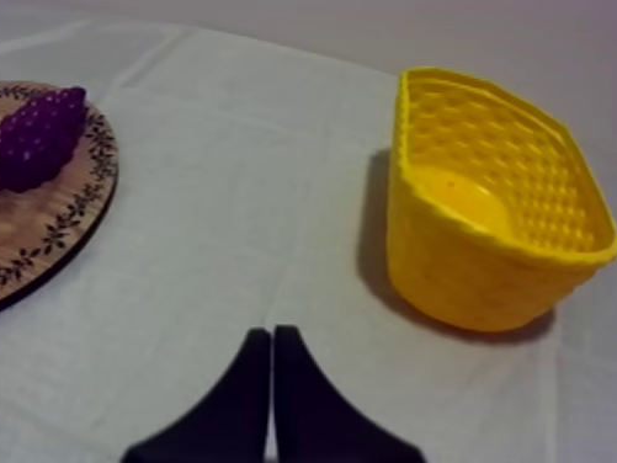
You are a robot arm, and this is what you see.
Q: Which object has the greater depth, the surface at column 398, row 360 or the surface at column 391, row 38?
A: The surface at column 391, row 38
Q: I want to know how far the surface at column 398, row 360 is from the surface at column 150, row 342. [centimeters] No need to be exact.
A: Around 16 cm
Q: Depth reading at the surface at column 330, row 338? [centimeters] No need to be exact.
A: Around 31 cm
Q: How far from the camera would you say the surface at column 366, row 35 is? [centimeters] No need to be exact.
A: Around 59 cm
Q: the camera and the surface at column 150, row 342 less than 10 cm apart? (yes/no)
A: No
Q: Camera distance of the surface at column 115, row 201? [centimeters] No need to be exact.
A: Around 36 cm
